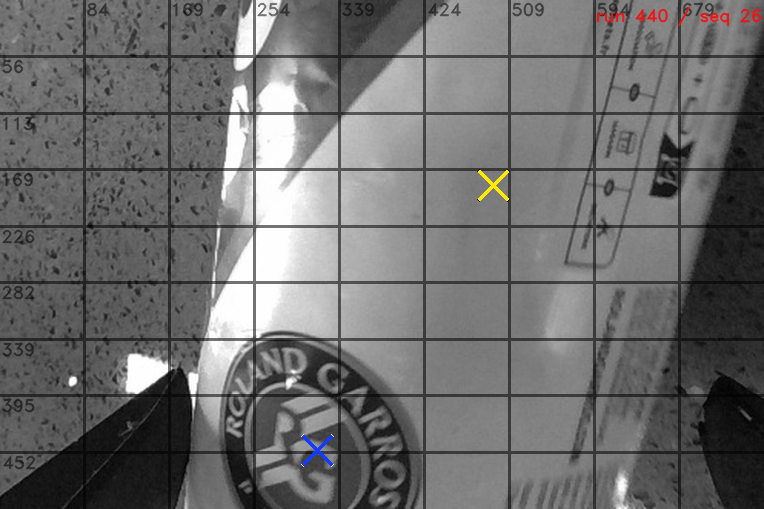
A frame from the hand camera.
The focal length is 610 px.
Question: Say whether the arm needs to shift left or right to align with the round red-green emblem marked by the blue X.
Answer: Left

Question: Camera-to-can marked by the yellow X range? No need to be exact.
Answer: 7 centimetres

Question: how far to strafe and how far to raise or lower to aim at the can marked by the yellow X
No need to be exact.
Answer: 0 centimetres right, then 4 centimetres up

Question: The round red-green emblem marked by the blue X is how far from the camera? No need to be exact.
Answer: 8 centimetres

